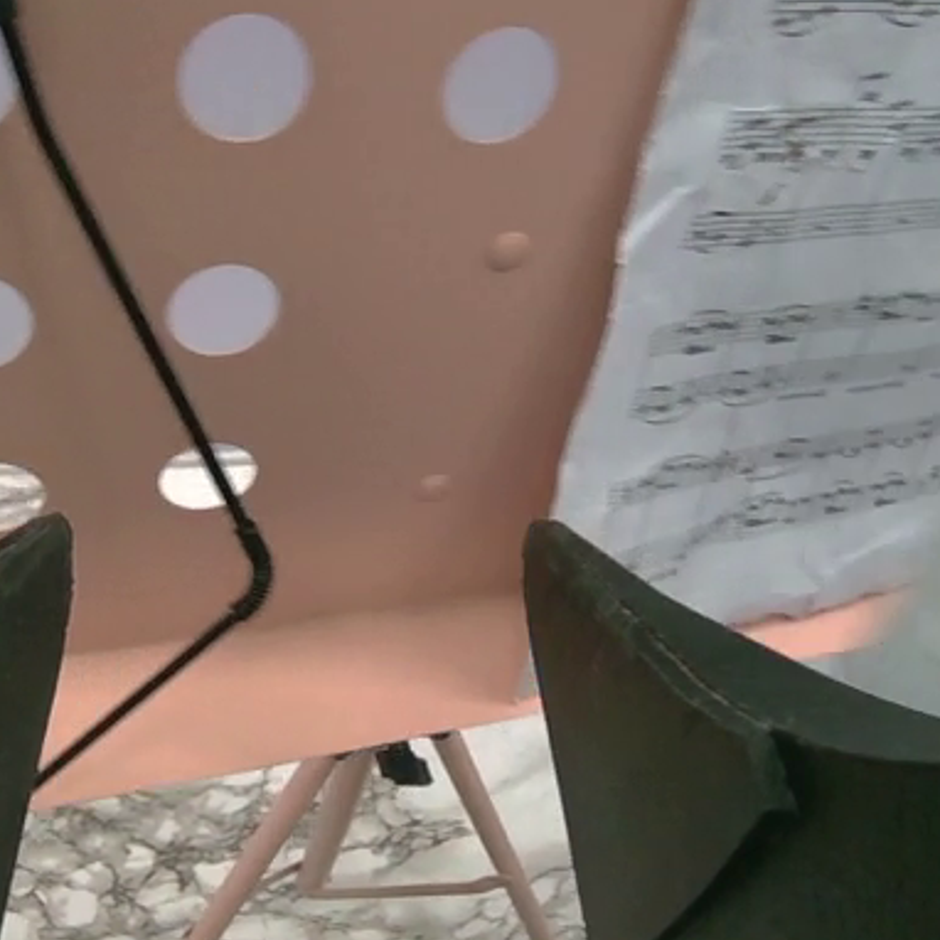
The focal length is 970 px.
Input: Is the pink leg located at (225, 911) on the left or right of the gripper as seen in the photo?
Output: left
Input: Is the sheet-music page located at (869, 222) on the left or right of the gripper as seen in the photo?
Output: right
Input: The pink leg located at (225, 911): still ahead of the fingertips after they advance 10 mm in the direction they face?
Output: yep
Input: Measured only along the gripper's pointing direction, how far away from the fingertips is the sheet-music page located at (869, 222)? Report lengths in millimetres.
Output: around 81 mm
